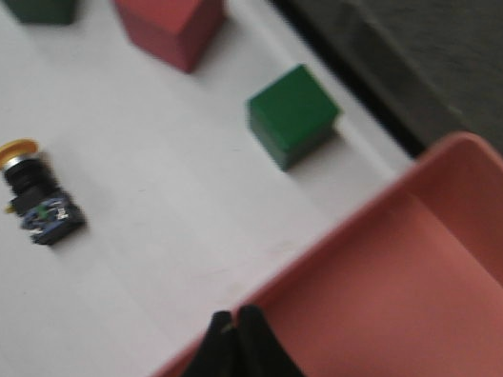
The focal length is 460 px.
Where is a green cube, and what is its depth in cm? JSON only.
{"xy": [292, 114], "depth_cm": 30.7}
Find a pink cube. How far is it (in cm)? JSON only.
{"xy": [174, 29], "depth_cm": 31.5}
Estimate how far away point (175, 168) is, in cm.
35.6
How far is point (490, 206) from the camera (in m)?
0.275
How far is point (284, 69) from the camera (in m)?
0.359
